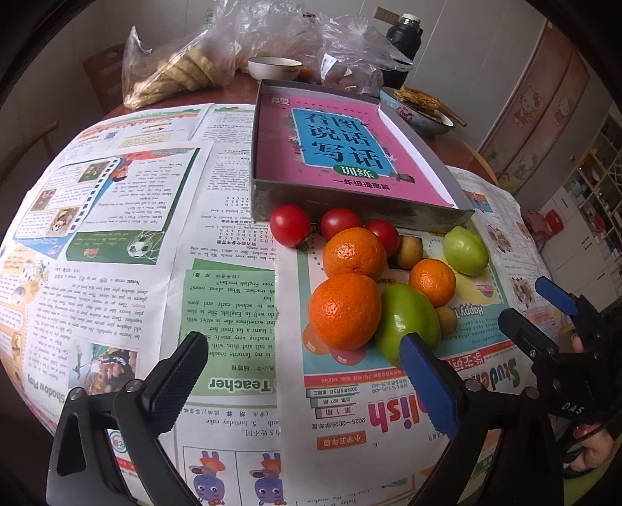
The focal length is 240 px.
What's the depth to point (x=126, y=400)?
around 0.052 m

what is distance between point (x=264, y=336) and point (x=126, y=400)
around 0.094 m

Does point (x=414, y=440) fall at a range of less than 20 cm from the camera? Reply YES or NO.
YES

